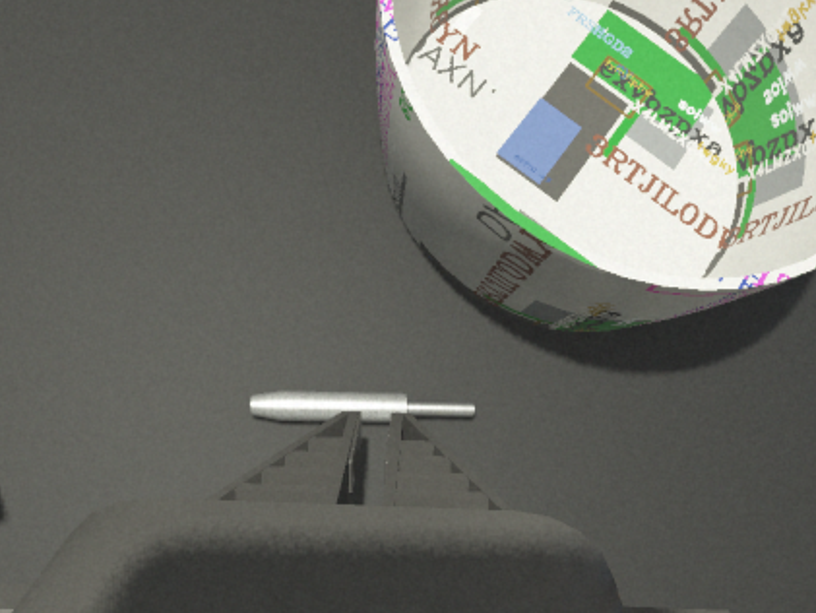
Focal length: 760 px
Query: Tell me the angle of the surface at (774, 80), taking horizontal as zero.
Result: 81°
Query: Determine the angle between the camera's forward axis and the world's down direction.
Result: 20°
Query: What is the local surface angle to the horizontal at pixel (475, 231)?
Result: 84°
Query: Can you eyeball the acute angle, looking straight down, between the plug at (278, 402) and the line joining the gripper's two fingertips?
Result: 3°
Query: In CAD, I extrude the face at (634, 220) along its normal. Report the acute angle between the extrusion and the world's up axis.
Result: 0°
